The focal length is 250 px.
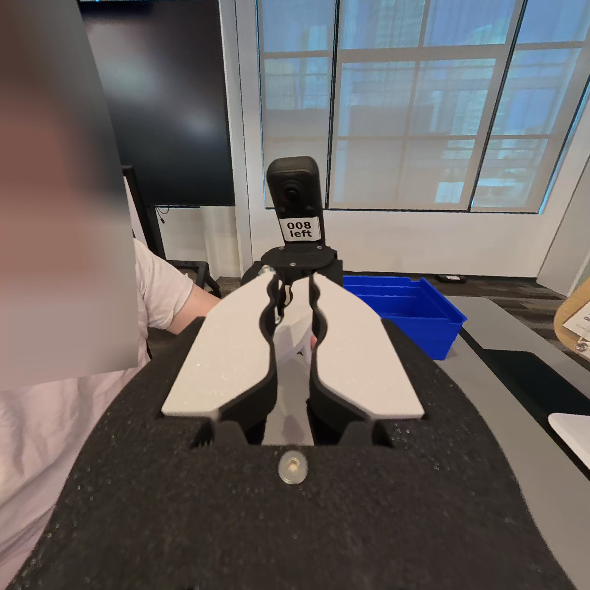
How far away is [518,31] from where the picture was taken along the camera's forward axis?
2111 millimetres

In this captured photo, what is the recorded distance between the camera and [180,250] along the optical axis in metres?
3.070

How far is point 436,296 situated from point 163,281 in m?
0.554

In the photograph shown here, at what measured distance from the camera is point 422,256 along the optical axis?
2.880 metres

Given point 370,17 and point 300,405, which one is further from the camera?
point 370,17

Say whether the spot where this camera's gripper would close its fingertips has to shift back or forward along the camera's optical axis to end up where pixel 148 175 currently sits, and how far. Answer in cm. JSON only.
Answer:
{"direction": "forward", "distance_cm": 138.2}

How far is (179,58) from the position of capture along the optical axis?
129.2 cm

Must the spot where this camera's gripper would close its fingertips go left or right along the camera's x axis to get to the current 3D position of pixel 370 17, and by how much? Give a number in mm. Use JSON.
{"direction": "right", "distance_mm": 656}

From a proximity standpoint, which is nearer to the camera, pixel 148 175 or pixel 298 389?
pixel 298 389

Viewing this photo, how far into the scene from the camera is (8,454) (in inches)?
9.31

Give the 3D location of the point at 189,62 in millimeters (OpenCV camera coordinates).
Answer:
(-555, -1220, 1298)

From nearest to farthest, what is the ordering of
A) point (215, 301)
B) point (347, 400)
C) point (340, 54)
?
1. point (347, 400)
2. point (215, 301)
3. point (340, 54)

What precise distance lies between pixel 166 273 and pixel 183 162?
1.376 metres

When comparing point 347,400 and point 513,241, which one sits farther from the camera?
point 513,241

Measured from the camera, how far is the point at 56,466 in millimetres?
274

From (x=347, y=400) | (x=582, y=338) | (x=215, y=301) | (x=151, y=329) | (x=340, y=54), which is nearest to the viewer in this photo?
(x=347, y=400)

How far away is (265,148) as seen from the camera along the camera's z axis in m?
2.628

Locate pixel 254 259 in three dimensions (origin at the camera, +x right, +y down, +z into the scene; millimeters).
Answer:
(-496, -435, 3062)

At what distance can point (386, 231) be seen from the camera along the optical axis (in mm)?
2809

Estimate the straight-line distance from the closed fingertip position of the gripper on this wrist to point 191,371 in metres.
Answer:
0.083

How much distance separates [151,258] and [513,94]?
134.90 inches

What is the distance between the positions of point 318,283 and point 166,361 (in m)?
0.069

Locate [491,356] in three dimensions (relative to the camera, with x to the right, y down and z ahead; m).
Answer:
(0.402, 0.126, 0.506)

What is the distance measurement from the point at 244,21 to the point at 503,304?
11.389ft

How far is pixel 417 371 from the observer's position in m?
0.073

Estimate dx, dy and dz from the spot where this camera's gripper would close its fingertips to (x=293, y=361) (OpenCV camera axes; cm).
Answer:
(-0.3, 14.3, 35.2)

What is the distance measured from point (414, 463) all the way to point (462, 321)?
495 millimetres
